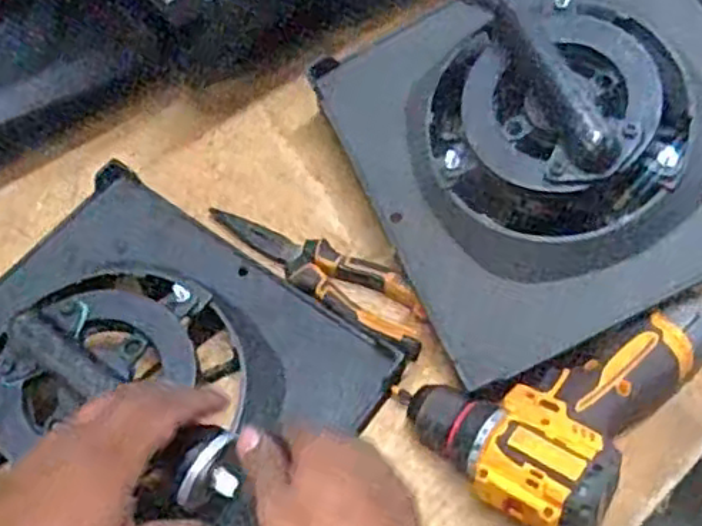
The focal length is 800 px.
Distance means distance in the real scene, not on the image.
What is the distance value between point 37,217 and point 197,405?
32.2 centimetres

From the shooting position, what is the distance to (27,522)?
0.401 m

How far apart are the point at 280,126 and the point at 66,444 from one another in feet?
1.229

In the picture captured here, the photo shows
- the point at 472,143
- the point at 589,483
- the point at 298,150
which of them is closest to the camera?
the point at 589,483

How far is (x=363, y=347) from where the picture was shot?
584mm

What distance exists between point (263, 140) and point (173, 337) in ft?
0.755

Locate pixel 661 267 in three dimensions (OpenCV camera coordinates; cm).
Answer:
(22.0, 0.3, 56.0)

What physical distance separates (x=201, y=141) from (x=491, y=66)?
0.899 feet

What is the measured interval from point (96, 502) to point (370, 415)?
0.218 meters

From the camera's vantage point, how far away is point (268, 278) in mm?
635

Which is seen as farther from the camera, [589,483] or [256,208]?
[256,208]

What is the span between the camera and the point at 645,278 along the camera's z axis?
0.563 metres

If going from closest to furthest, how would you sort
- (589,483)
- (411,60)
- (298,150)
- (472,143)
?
(589,483) → (472,143) → (411,60) → (298,150)

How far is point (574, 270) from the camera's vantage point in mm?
585

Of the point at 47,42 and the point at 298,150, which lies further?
the point at 298,150

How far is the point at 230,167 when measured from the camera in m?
0.701

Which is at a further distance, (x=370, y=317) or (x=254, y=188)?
(x=254, y=188)

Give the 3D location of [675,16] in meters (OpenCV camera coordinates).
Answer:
(0.247, -0.187, 0.602)

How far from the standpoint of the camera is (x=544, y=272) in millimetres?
592

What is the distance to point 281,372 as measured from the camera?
1.921 ft

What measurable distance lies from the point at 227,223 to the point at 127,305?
13.1 centimetres

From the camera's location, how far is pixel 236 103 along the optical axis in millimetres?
725

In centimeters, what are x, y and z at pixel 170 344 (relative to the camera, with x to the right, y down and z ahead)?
(-12.3, 5.6, 55.2)
